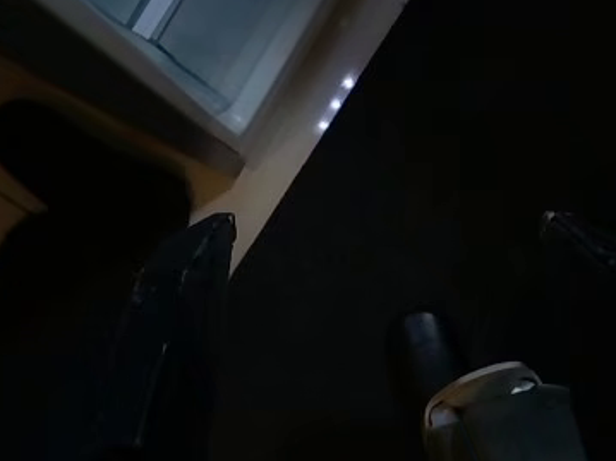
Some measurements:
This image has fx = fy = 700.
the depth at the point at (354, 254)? About 70.6 centimetres.
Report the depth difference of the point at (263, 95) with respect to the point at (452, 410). About 32.5 centimetres.
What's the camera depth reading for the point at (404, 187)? About 70.8 centimetres.
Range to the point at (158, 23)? About 41.2 centimetres.
